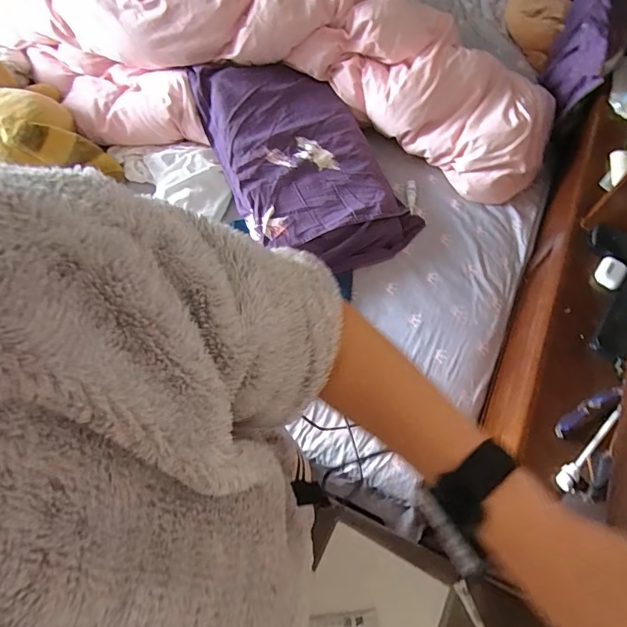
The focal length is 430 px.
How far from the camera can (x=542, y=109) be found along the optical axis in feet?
3.335

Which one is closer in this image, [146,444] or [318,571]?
[146,444]

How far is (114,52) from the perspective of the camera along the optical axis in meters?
1.072

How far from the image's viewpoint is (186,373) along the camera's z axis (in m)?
0.183

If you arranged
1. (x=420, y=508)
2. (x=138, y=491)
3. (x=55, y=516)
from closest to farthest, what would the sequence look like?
1. (x=55, y=516)
2. (x=138, y=491)
3. (x=420, y=508)

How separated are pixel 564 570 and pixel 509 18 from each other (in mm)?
1621

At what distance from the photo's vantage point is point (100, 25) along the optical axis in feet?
3.376

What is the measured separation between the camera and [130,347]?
0.170m

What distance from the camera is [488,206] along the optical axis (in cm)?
109.3

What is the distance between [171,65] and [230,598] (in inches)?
47.11

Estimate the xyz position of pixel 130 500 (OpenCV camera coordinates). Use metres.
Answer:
(-0.075, 0.076, 0.194)

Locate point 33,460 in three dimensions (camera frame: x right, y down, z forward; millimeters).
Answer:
(-96, 49, 162)

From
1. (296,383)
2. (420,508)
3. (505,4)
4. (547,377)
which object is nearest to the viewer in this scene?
(296,383)

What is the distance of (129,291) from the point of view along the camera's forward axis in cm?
16.5

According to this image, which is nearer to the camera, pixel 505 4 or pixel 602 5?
pixel 602 5

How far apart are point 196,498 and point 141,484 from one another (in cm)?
4.4

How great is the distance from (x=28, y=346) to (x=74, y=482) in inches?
2.38

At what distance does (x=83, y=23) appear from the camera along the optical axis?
1051 mm

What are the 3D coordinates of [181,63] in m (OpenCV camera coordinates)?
(-0.339, -0.649, 1.071)

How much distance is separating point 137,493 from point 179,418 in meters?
0.042

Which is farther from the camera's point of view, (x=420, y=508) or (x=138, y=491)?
(x=420, y=508)

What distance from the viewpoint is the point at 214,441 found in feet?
0.645

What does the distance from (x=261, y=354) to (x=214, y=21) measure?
3.388ft
